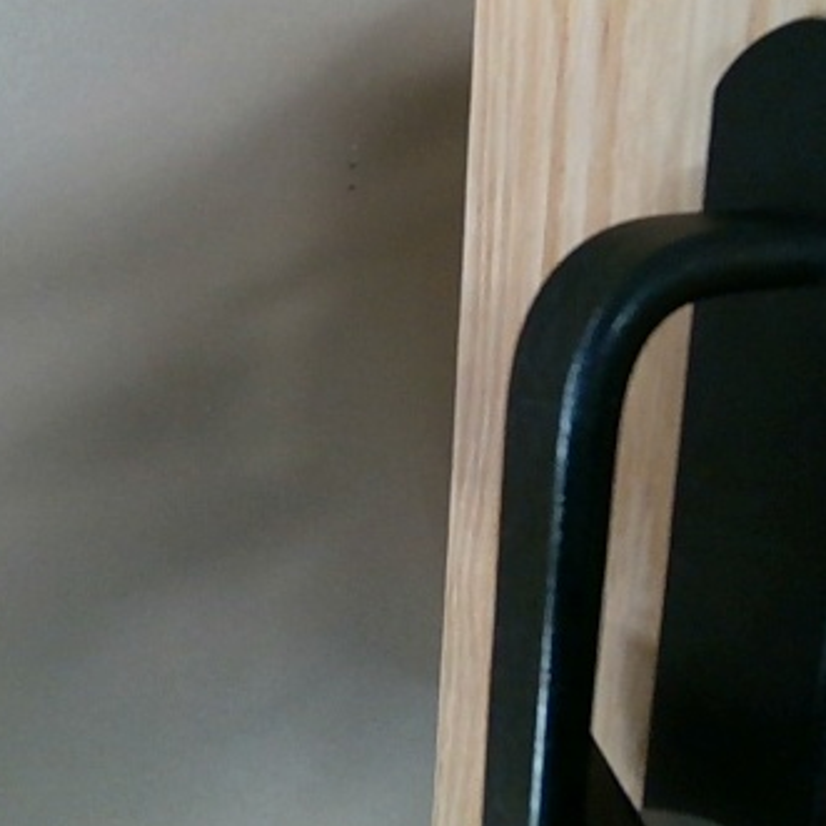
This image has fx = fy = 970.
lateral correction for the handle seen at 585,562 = Right
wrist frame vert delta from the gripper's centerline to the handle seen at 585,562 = Up by 39 millimetres
